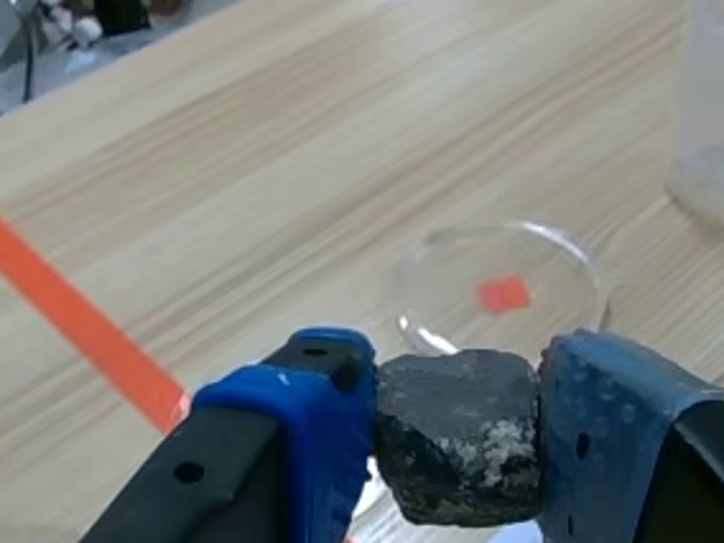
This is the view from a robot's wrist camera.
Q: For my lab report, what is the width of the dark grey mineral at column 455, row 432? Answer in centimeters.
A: 2.2 centimeters
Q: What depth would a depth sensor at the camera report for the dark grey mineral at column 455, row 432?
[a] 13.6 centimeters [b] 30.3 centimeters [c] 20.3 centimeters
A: a
